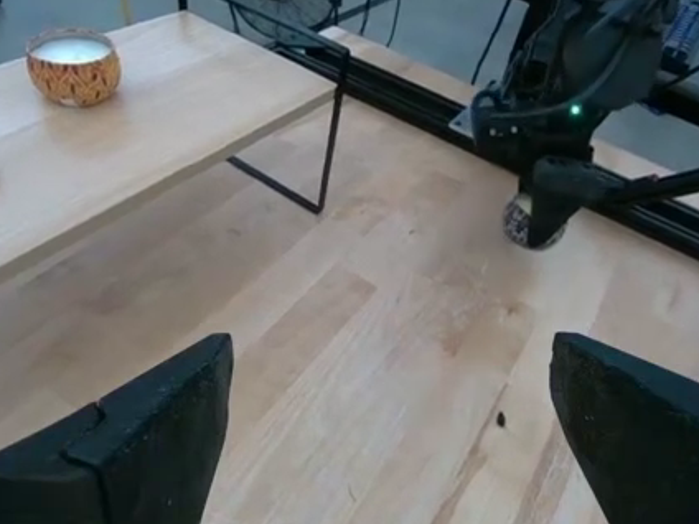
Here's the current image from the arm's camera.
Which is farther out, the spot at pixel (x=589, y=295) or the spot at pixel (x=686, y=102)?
the spot at pixel (x=686, y=102)

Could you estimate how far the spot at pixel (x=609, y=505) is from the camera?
8.8 cm

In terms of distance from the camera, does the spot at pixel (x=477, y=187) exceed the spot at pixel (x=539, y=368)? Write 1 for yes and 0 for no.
1

